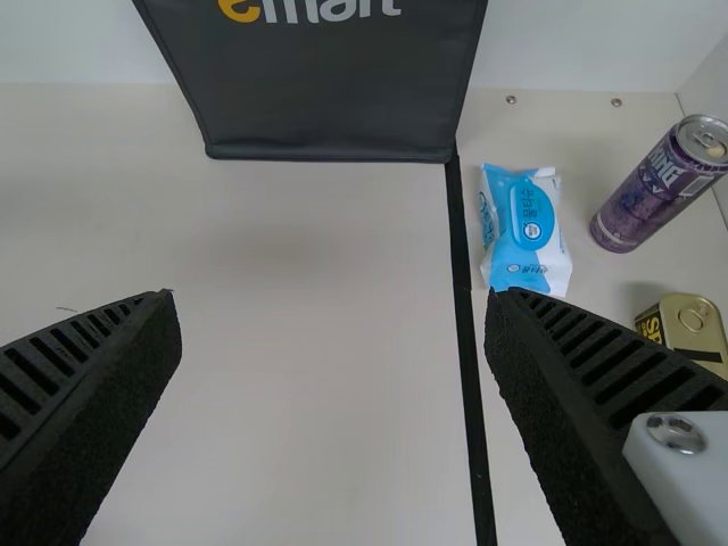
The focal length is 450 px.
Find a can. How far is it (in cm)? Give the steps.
Location: (654, 199)
Endpoints: (643, 160), (683, 209)
Apparent size = √((683 - 643)² + (209 - 160)²) = 63 px
Physical size ≈ 5.8 cm
Distance = focal length × physical size / apparent size = 450 × 5.8 / 63 = 41.4 cm
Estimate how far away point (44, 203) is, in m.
0.508
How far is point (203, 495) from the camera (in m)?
0.385
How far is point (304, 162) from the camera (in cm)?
53.8
